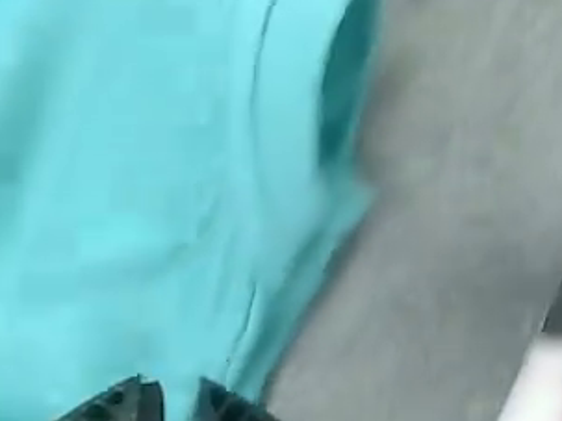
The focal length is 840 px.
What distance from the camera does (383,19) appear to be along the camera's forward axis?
8.58 inches

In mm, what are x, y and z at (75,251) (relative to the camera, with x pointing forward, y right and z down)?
(206, -51, 10)

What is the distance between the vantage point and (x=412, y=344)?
218 millimetres

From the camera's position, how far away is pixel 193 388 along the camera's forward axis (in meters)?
0.21

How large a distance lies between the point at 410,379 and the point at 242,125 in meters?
0.08

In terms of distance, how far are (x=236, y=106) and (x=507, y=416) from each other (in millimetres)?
104

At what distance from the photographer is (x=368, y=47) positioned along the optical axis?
211 millimetres

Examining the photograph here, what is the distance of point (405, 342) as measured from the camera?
0.714 ft

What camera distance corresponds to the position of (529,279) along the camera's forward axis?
0.22 m

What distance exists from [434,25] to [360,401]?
0.10m

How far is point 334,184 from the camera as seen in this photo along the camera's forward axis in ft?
0.70

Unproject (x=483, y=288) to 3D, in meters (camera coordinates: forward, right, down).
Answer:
(0.220, 0.052, 0.020)

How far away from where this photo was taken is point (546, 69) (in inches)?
8.78

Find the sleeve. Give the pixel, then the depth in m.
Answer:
(319, 63), 0.199 m

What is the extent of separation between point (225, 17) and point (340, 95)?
0.03m
